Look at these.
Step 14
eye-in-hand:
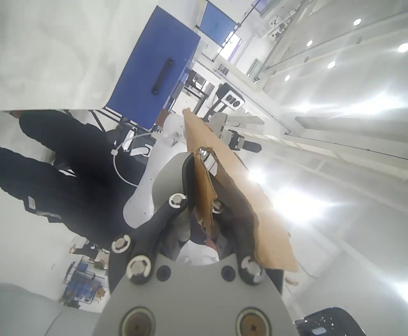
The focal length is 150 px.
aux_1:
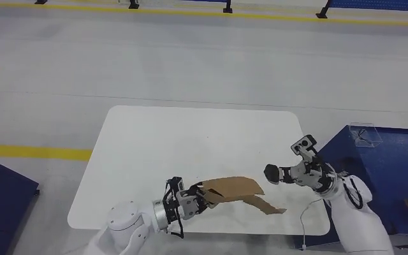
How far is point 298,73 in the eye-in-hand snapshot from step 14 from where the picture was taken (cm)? About 508 cm
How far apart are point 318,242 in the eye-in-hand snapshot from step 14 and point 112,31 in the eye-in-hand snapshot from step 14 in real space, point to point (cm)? About 619 cm
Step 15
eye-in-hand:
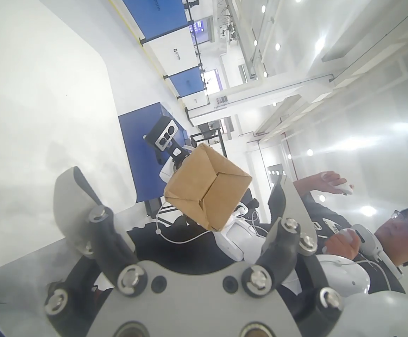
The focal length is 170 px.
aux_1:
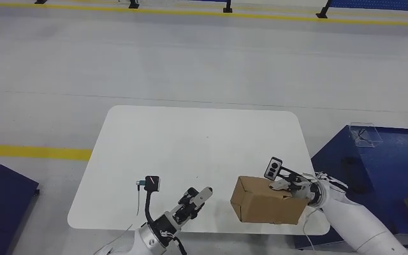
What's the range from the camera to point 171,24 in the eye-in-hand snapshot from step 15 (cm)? About 308 cm
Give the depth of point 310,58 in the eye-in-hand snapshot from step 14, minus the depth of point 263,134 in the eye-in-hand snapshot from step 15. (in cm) -331 cm
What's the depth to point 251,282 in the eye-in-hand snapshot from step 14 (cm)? About 5 cm
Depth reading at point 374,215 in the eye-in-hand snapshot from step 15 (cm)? About 432 cm
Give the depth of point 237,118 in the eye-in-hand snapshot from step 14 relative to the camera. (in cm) About 756 cm
